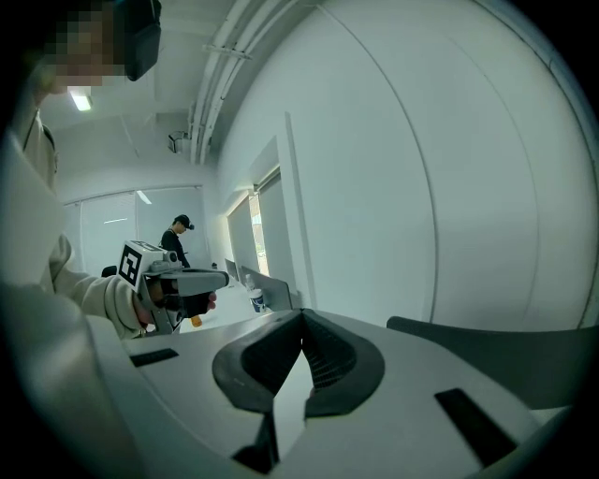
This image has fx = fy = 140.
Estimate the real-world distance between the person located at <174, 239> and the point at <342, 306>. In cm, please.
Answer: about 194.4 centimetres
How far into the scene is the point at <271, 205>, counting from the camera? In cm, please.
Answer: about 108.4 centimetres
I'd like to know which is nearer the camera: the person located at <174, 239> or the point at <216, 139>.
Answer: the person located at <174, 239>
